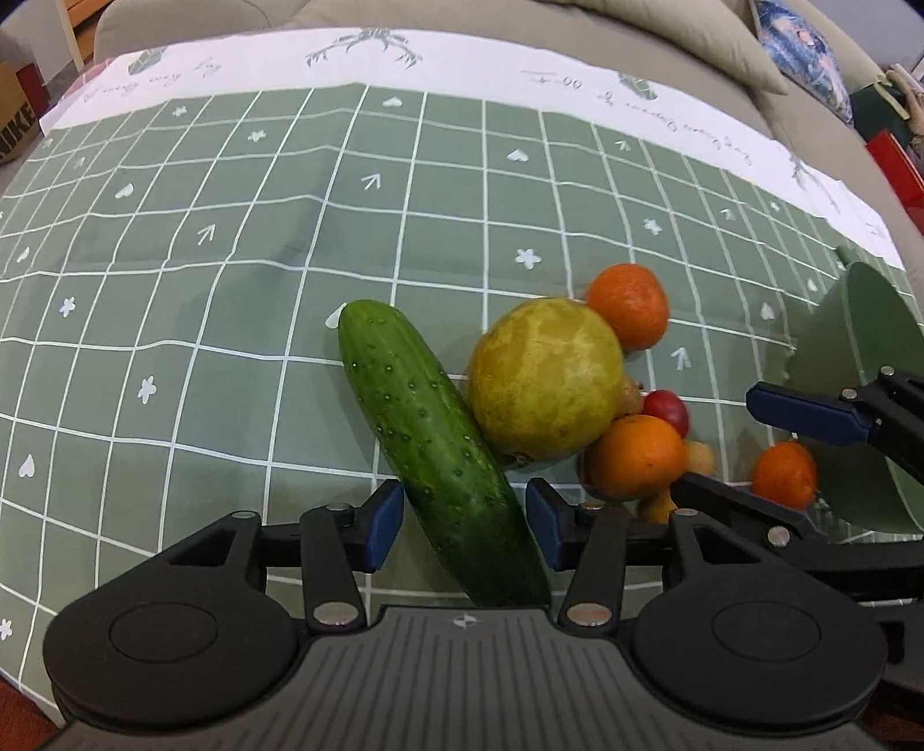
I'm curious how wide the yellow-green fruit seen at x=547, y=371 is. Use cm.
roughly 6.0 cm

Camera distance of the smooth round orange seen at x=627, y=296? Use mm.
About 194 mm from the camera.

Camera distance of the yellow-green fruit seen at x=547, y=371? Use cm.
I'd say 15.0 cm.

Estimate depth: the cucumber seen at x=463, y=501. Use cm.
Its depth is about 15.0 cm.

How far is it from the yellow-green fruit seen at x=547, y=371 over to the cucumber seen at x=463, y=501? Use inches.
It's about 2.2 in.

